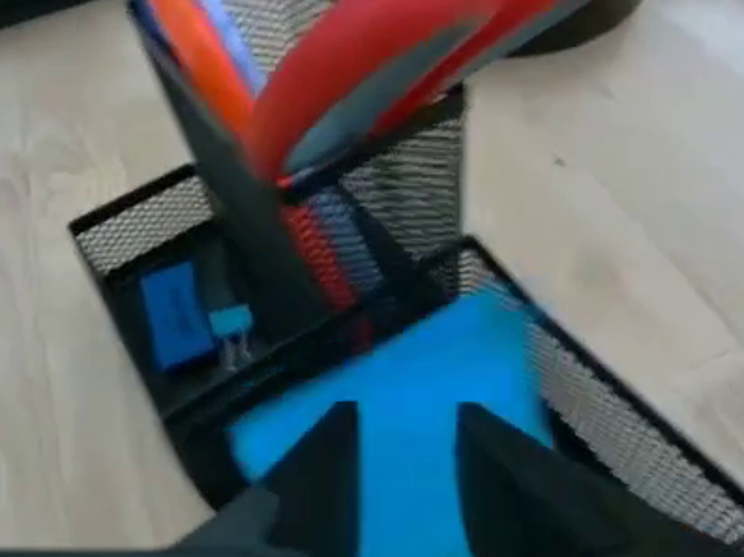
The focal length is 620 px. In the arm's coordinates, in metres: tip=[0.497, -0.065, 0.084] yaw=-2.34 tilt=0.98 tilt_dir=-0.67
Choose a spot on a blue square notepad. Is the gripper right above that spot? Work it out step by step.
Blue square notepad: pixel (388, 432)
Spot straight below the gripper: (416, 518)
Gap right in the picture ≈ -0.005 m
Gap up in the picture ≈ 0.021 m
Picture right, in the arm's axes = (cos(yaw), sin(yaw)) = (cos(-2.34), sin(-2.34)) = (-0.696, -0.718)
Picture up, in the arm's axes = (-sin(yaw), cos(yaw)) = (0.718, -0.696)
Move = gap right × picture right + gap up × picture up = -0.005 × (-0.696, -0.718) + 0.021 × (0.718, -0.696) = (0.019, -0.011) m
New position = tip + move = (0.497, -0.065) + (0.019, -0.011) = (0.516, -0.076) m
Length of the move = √(0.019² + (-0.011)²) = 0.022 m
Lined up (within 0.02 m)? 0.022 ≥ 0.02, so no
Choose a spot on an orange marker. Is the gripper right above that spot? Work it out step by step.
Orange marker: pixel (190, 25)
Spot straight below the gripper: (416, 518)
Gap right in the picture ≈ -0.046 m
Gap up in the picture ≈ 0.101 m
Picture right, in the arm's axes = (cos(yaw), sin(yaw)) = (cos(-2.34), sin(-2.34)) = (-0.696, -0.718)
Picture up, in the arm's axes = (-sin(yaw), cos(yaw)) = (0.718, -0.696)
Move = gap right × picture right + gap up × picture up = -0.046 × (-0.696, -0.718) + 0.101 × (0.718, -0.696) = (0.105, -0.037) m
New position = tip + move = (0.497, -0.065) + (0.105, -0.037) = (0.602, -0.102) m
Length of the move = √(0.105² + (-0.037)²) = 0.111 m
Lined up (within 0.02 m)? 0.111 ≥ 0.02, so no
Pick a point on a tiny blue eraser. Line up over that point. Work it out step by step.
Tiny blue eraser: pixel (173, 314)
Spot straight below the gripper: (416, 518)
Gap right in the picture ≈ -0.087 m
Gap up in the picture ≈ 0.088 m
Picture right, in the arm's axes = (cos(yaw), sin(yaw)) = (cos(-2.34), sin(-2.34)) = (-0.696, -0.718)
Picture up, in the arm's axes = (-sin(yaw), cos(yaw)) = (0.718, -0.696)
Move = gap right × picture right + gap up × picture up = -0.087 × (-0.696, -0.718) + 0.088 × (0.718, -0.696) = (0.124, 0.001) m
New position = tip + move = (0.497, -0.065) + (0.124, 0.001) = (0.621, -0.064) m
Length of the move = √(0.124² + 0.001²) = 0.124 m
Lined up to begin with (within 0.02 m)? 0.124 ≥ 0.02, so no
